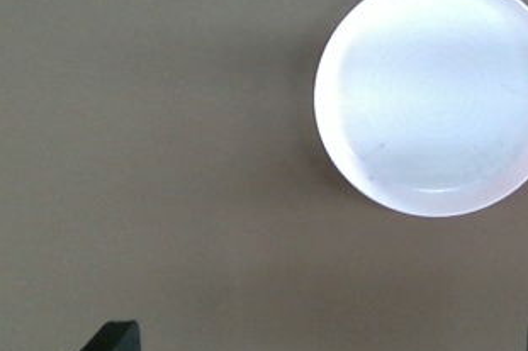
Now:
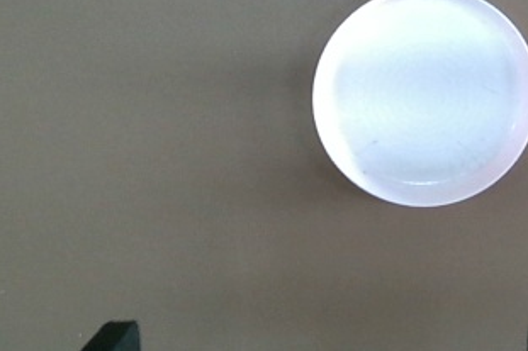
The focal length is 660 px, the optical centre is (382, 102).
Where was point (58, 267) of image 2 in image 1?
[38, 276]
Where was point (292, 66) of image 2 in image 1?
[293, 61]
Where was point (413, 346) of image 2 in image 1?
out of view
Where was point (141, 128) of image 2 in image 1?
[126, 127]
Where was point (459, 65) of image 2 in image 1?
[476, 61]
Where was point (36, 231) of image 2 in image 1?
[13, 237]
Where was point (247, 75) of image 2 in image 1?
[242, 70]
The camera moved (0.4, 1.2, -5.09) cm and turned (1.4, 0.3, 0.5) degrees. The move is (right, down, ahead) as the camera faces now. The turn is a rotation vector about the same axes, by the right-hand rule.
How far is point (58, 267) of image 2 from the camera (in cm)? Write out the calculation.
In image 1: (38, 276)
Lens distortion: small
With the camera's turn undone = (38, 276) rotated by (-1.4, -0.3, -0.5) degrees = (33, 297)
Parallax in y = 297 - 267 = 30 px
Pixels from centre = 297 - 102 = 195 px
Depth = (focal length * move down - pixels from centre * move ahead) / parallax = (660 * 1.2 - 195 * (-5.09)) / 30 = (792 - (-992.55)) / 30 = 1784.55 / 30 = 59.5 cm
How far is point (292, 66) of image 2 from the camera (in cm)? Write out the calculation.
In image 1: (293, 61)
Lens distortion: small
With the camera's turn undone = (293, 61) rotated by (-1.4, -0.3, -0.5) degrees = (289, 78)
Parallax in y = 78 - 66 = 12 px
Pixels from centre = 78 - 102 = -24 px
Depth = (focal length * move down - pixels from centre * move ahead) / parallax = (660 * 1.2 - (-24) * (-5.09)) / 12 = (792 - 122.16) / 12 = 669.84 / 12 = 55.8 cm
